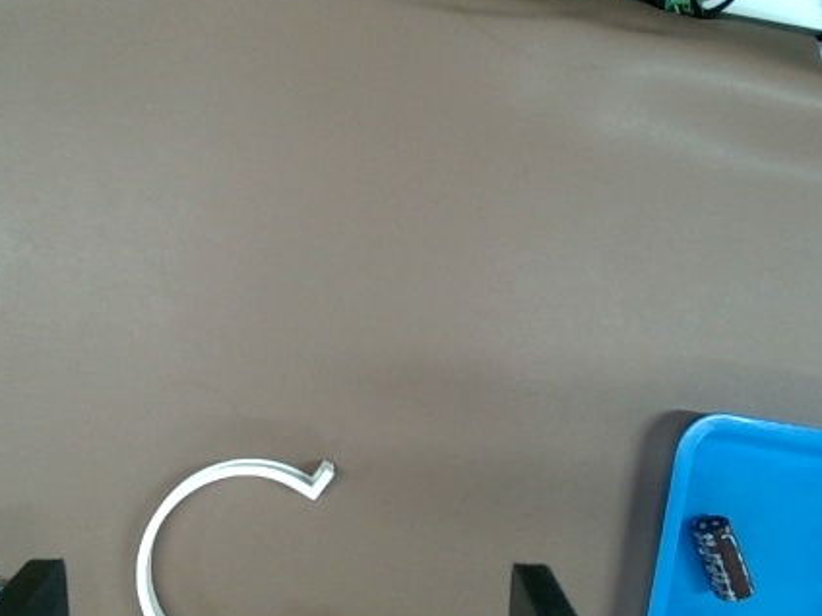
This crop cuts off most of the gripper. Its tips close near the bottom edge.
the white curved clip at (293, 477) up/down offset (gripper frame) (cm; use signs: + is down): 9.0
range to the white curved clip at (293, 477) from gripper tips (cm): 40.1
